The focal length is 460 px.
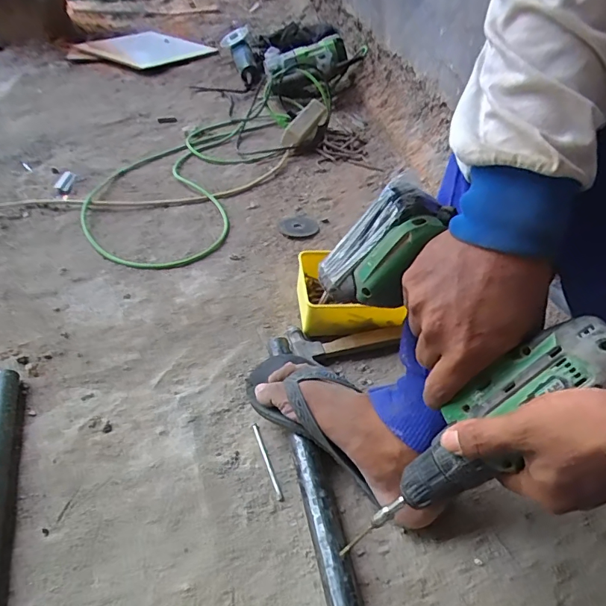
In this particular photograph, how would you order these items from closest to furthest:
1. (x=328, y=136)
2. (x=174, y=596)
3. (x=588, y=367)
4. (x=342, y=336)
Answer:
(x=588, y=367) → (x=174, y=596) → (x=342, y=336) → (x=328, y=136)

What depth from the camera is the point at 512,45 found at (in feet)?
1.000

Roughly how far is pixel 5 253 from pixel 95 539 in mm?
552

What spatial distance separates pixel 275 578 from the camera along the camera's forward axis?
1.451 ft

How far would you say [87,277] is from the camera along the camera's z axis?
2.453 feet

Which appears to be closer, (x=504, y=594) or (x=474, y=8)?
(x=504, y=594)

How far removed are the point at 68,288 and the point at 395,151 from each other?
74.2 centimetres

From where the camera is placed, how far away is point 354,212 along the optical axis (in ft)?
2.962

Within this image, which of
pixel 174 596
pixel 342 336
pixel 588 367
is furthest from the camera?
pixel 342 336

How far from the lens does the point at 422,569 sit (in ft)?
1.480

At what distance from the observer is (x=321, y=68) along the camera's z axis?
125.2 cm

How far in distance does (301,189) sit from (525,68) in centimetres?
69.7

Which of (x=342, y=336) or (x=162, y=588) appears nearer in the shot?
(x=162, y=588)

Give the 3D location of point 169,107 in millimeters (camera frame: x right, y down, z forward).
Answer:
(-364, -532, 1247)

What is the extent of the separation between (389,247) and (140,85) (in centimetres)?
127.5

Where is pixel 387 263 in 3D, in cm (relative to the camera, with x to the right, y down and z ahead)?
(6.9, -3.3, 37.4)

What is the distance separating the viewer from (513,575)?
1.477 ft

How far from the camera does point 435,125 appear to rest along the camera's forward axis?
91.0cm

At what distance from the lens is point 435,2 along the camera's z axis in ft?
2.713

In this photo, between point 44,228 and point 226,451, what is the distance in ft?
1.869

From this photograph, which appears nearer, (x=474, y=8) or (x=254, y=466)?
(x=254, y=466)

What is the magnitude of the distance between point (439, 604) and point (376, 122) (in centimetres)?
105.3

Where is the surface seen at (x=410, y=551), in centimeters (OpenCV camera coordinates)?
(10.9, 25.1, 46.4)
